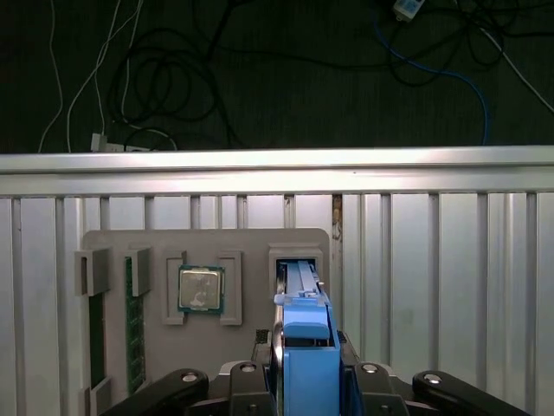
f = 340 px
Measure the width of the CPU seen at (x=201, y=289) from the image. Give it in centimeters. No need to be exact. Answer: 4 centimeters
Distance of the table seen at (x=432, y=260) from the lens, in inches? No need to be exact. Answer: 11 inches
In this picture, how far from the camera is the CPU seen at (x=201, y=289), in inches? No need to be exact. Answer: 11 inches
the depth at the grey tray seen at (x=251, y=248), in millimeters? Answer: 279 millimeters
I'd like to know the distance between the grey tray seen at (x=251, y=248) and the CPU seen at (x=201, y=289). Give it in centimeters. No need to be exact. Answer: 5 centimeters
